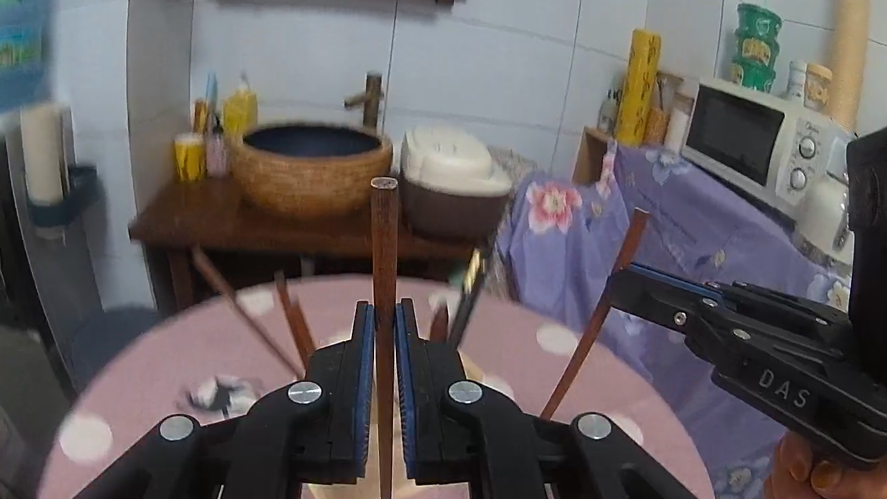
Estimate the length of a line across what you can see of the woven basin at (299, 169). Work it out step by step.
True span ≈ 34.6 cm
Edge pixels: (232, 170), (389, 170)
Apparent span = 389 − 232 = 157 px
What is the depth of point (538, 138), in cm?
130.1
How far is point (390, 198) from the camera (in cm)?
10.7
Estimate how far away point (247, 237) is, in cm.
80.6
